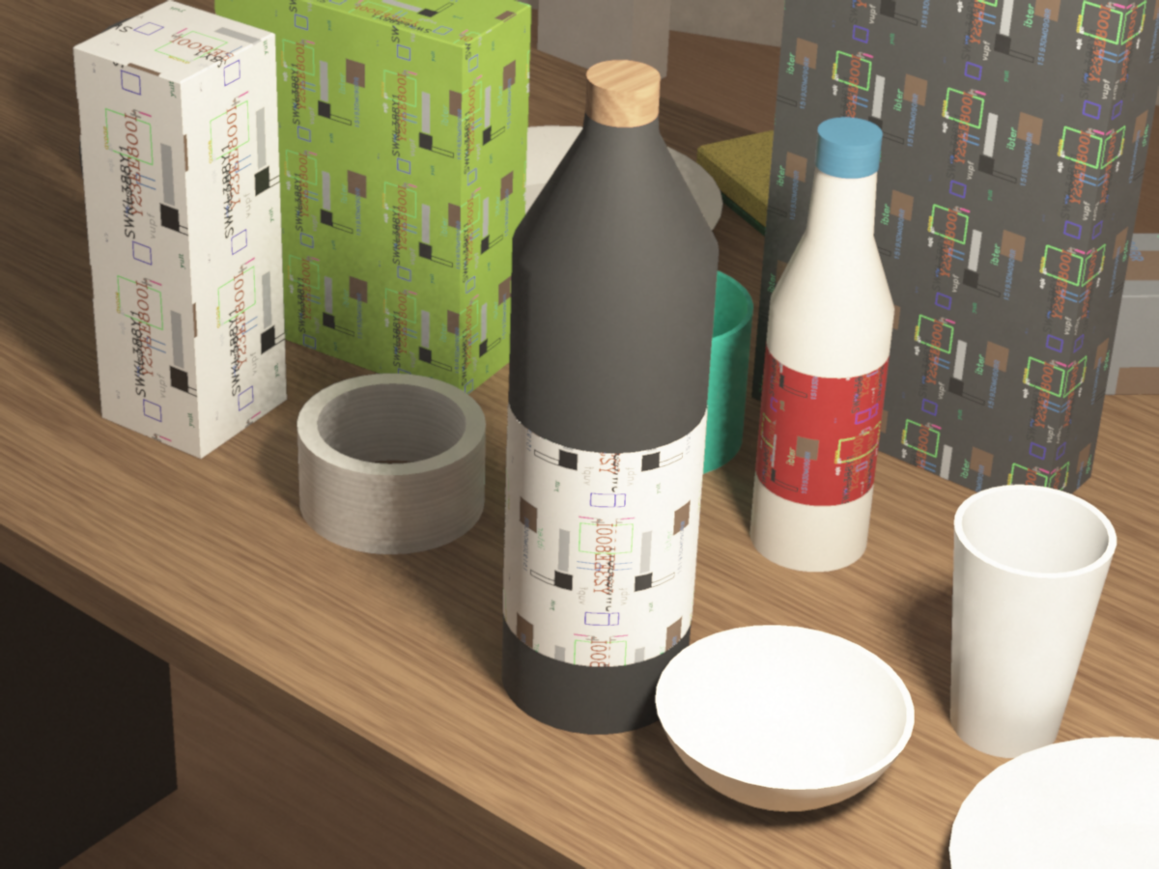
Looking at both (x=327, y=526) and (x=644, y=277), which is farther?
(x=327, y=526)

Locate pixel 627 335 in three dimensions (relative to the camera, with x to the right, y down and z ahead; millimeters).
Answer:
(20, -41, 1064)

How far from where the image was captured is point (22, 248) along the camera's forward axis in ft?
5.060

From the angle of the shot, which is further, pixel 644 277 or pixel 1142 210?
pixel 1142 210

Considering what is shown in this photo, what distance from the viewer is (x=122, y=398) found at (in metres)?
1.371

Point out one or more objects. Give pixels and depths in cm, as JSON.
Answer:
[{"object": "bowl", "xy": [783, 715], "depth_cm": 118.8}]

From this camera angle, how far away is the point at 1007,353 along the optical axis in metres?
1.306

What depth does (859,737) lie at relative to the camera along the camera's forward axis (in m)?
1.168

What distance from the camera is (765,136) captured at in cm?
164.9

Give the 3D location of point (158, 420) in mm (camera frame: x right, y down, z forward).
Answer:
(-223, -7, 1363)

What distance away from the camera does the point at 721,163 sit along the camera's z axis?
1615 millimetres

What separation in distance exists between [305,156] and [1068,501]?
1.545 ft

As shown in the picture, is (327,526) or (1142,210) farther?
(1142,210)

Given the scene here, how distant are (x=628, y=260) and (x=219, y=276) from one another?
0.337m

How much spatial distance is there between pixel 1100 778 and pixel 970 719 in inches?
2.56

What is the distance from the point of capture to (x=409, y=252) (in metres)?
1.381

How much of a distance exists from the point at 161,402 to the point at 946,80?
0.441 m

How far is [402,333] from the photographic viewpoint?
1412mm
